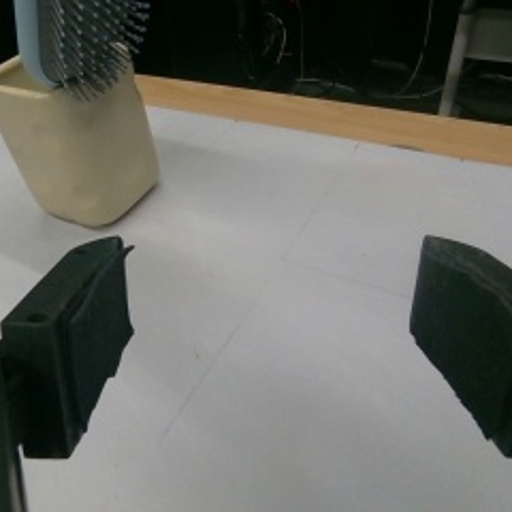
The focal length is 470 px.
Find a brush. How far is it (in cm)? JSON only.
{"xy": [80, 35], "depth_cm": 23.3}
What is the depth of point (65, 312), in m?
0.073
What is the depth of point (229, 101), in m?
0.513
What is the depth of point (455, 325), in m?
0.086
